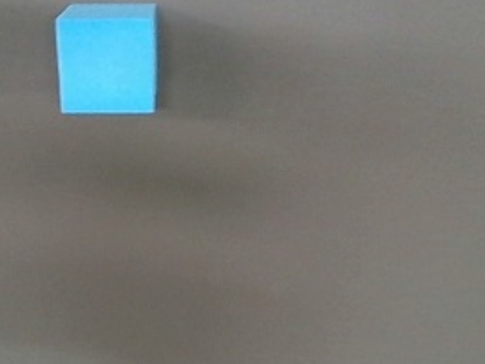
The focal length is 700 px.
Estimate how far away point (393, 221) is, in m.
0.538
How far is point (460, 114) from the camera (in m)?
0.509
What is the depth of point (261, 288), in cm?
55.9
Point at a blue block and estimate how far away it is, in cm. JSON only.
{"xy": [105, 42], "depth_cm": 43.5}
